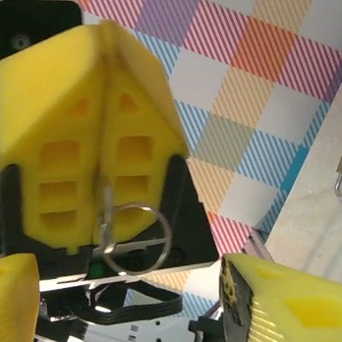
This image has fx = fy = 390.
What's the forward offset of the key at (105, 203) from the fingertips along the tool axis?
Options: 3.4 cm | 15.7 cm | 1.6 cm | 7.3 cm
1.6 cm
